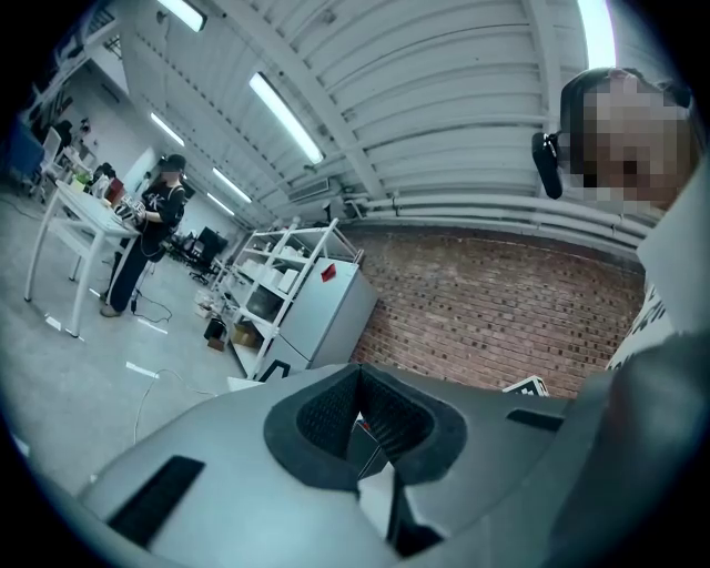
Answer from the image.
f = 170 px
Question: Give me the range from the camera to the spot at column 469, row 373. I need it in meters. Reply in plain English.
Answer: Approximately 1.09 m.

Question: The spot at column 227, row 151 is how far from the camera? I need it in meters. Reply in plain English.
Answer: Approximately 2.47 m.

Question: Is the spot at column 500, row 246 at less than 0.8 m from the camera? (yes/no)
Answer: No

Question: How far off is the spot at column 415, row 316 from whoever took this picture? I need it in meters. Reply in plain English.
Answer: That's 1.55 m.

Question: Estimate how far from the lens the spot at column 307, row 281 is. I need it in meters. Reply in plain English.
Answer: The spot at column 307, row 281 sits about 1.58 m away.

Question: Less than 0.81 m between the lens and the spot at column 430, row 240? (yes/no)
Answer: No

Question: Find the depth of the spot at column 394, row 211. I need it in meters. Reply in plain English.
Answer: The camera is 2.02 m from the spot at column 394, row 211.

